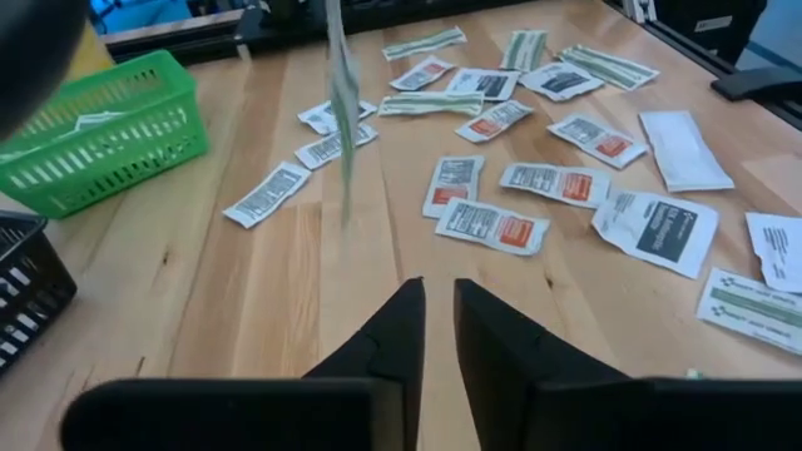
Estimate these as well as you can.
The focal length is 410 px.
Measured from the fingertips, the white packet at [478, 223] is 140 millimeters away.
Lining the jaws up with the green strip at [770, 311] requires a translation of 156 millimeters right and 42 millimeters down.
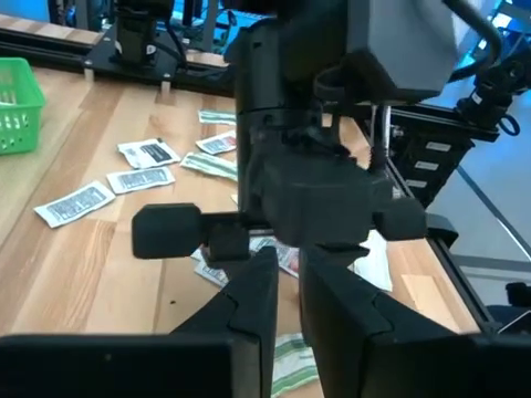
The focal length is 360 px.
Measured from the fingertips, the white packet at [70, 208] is 275 millimeters away.
